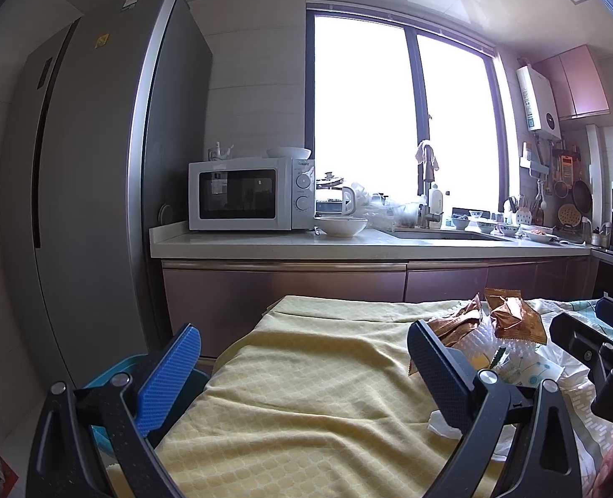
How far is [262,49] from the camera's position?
1064 millimetres

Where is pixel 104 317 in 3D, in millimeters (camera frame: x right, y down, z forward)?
(-621, 208, 594)

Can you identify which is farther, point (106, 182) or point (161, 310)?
point (161, 310)

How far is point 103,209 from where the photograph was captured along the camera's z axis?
21.28 inches

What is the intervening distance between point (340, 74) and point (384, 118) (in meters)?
0.364

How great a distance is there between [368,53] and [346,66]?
192 millimetres

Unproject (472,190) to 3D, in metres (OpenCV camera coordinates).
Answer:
(1.095, -0.384, 1.415)

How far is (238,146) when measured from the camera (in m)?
1.156

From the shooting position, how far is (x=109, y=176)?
52.7cm

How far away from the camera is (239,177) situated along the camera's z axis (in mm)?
837

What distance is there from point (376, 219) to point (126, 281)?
1020mm

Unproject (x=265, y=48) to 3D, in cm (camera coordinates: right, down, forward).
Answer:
(-21.5, -107.2, 106.4)

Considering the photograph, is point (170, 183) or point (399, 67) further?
point (399, 67)

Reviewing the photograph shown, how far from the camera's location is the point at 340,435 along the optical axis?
0.190m

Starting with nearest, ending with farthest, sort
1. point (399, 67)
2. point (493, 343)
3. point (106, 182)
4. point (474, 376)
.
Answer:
point (474, 376)
point (493, 343)
point (106, 182)
point (399, 67)

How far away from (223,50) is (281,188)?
3.169ft

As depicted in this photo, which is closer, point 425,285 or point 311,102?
point 425,285

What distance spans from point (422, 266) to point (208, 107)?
120.2 centimetres

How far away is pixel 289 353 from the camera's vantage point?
328 mm

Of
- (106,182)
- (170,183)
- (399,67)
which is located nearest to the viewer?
(106,182)

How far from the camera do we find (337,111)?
1.275 metres

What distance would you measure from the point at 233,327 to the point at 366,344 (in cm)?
50.3

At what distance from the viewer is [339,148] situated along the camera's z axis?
1313mm
